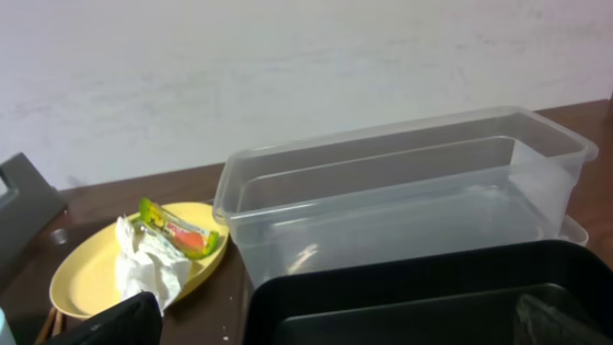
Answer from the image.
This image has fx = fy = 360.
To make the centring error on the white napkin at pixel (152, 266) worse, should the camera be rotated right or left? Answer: right
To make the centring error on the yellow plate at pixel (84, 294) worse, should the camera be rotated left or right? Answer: right
